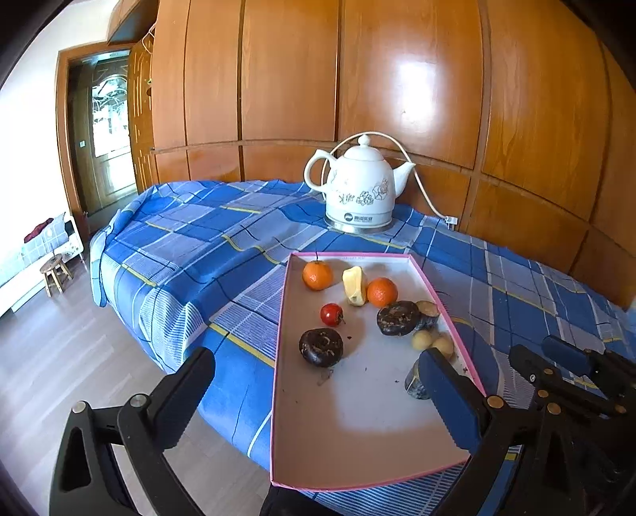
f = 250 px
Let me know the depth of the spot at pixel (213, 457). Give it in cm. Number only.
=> 56.0
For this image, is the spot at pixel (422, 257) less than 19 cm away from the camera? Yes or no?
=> No.
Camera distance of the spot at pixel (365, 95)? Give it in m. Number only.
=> 0.500
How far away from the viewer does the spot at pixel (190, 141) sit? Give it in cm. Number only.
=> 87.5
